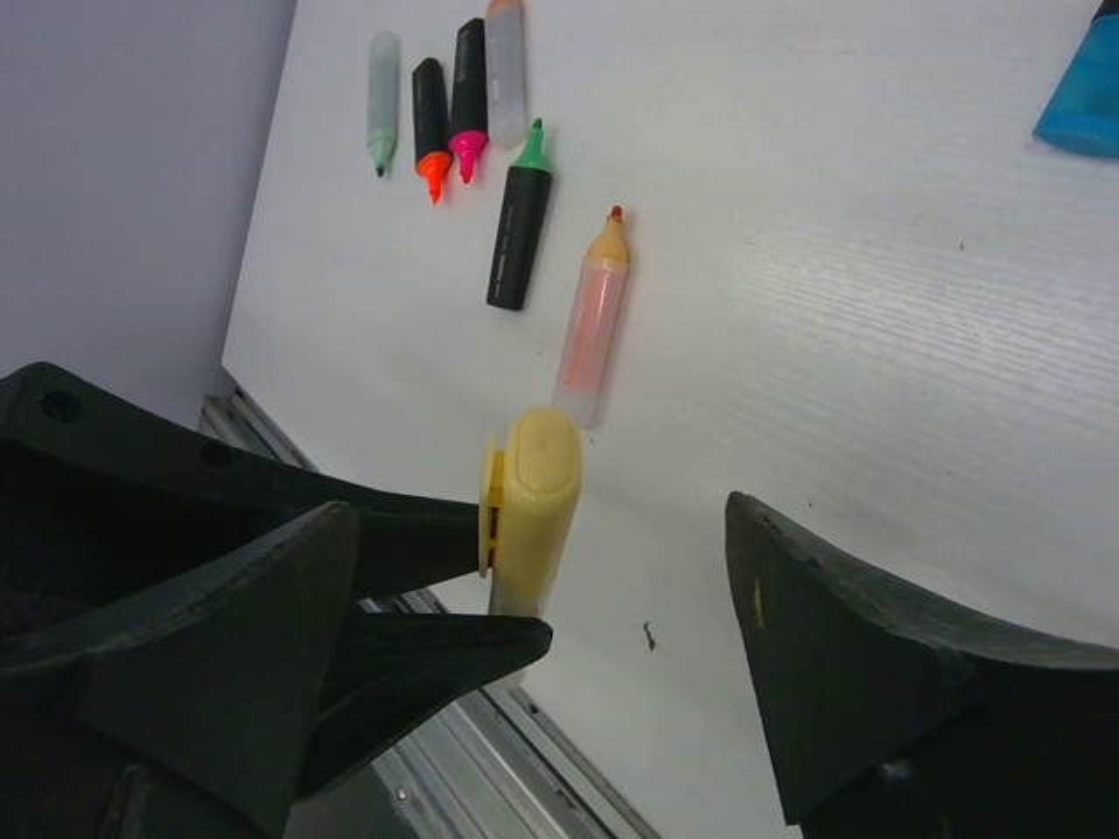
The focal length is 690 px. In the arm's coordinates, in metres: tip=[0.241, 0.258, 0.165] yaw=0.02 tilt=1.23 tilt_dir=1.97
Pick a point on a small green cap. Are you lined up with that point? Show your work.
Small green cap: pixel (530, 158)
Spot straight below the gripper: (538, 513)
Offset right in the image ≈ -0.130 m
Offset up in the image ≈ 0.191 m
Image right, in the arm's axes = (cos(yaw), sin(yaw)) = (cos(0.02), sin(0.02)) = (1.000, 0.020)
Image up, in the arm's axes = (-sin(yaw), cos(yaw)) = (-0.020, 1.000)
Move = offset right × image right + offset up × image up = -0.130 × (1.000, 0.020) + 0.191 × (-0.020, 1.000) = (-0.134, 0.188) m
Goal = tip + move = (0.241, 0.258) + (-0.134, 0.188) = (0.107, 0.446) m
Distance to move = √((-0.134)² + 0.188²) = 0.231 m
Lined up (within 0.02 m)? 0.231 ≥ 0.02, so no
